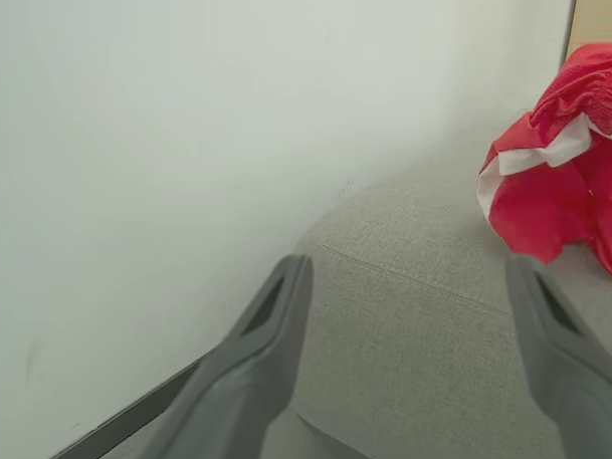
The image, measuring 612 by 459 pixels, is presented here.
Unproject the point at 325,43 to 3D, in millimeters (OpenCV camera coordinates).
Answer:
(31, -312, 824)

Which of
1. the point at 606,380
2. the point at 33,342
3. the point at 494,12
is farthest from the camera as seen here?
the point at 494,12

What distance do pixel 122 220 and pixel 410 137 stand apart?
672mm

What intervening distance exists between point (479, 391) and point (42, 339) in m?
0.507

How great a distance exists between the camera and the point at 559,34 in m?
1.667

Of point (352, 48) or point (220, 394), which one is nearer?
point (220, 394)

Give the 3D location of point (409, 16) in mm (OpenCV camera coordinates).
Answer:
(207, -438, 971)

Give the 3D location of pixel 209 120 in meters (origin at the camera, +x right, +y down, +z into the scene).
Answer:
(-0.130, -0.152, 0.720)

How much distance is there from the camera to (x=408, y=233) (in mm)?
497

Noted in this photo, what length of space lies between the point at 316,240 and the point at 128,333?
1.094 feet

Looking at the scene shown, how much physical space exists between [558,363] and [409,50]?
3.405 feet

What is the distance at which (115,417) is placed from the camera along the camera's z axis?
2.497ft

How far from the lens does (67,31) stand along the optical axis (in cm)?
55.8

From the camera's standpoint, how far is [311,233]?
566 millimetres

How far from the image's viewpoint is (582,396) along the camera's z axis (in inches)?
2.52

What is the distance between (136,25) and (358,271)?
385mm

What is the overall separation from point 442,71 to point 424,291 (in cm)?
83.9

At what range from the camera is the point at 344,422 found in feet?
1.832

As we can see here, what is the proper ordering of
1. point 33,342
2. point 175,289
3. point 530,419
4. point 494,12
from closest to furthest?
point 530,419 < point 33,342 < point 175,289 < point 494,12

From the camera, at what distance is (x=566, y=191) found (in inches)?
15.43

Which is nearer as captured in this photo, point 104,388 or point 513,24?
point 104,388

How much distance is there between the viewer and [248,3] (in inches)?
27.42
